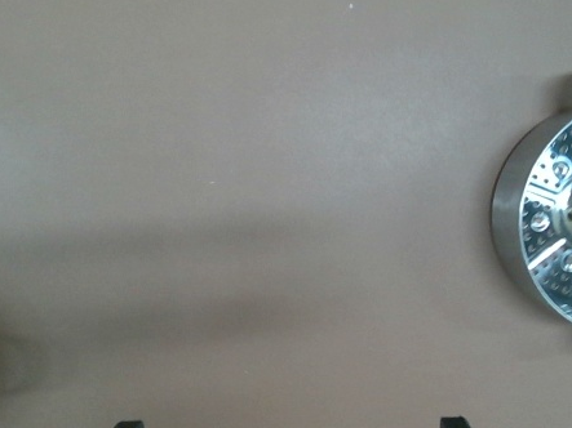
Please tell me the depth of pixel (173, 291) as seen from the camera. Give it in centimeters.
Looking through the camera, pixel (173, 291) is about 56.4 cm away.
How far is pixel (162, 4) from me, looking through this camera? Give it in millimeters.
Seen from the camera, pixel (162, 4) lies at a depth of 535 mm.
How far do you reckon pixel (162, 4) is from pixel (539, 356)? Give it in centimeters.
The Euclidean distance from pixel (162, 4) to pixel (539, 356) measures 56.5 cm.
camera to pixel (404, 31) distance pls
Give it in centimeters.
Pixel (404, 31) appears at a camera distance of 52.2 cm.
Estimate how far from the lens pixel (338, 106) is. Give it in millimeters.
The z-distance from the camera to pixel (338, 106) is 533 mm.
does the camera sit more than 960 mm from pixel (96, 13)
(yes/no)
No
